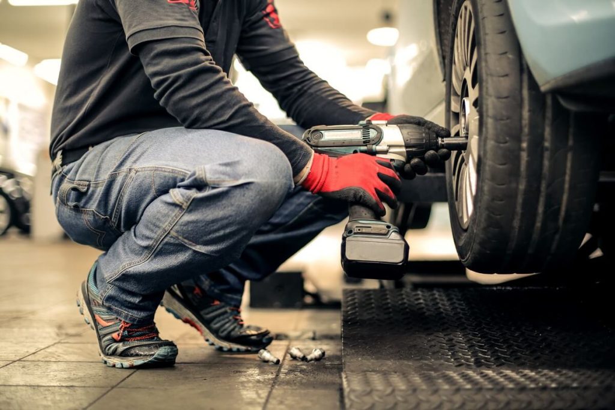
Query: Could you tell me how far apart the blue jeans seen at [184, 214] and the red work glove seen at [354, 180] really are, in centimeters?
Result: In the real scene, the blue jeans seen at [184, 214] and the red work glove seen at [354, 180] are separated by 34 centimetres, point to point.
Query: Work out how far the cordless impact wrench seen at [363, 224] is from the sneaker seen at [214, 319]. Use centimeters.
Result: From the cordless impact wrench seen at [363, 224] to the sneaker seen at [214, 319] it is 45 centimetres.
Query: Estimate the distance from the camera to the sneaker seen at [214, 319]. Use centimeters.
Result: The camera is separated from the sneaker seen at [214, 319] by 192 centimetres.
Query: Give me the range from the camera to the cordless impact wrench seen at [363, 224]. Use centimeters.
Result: Relative to the camera, the cordless impact wrench seen at [363, 224] sits at a depth of 167 centimetres.
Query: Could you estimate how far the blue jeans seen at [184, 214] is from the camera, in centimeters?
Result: The distance between the lens and the blue jeans seen at [184, 214] is 165 centimetres.
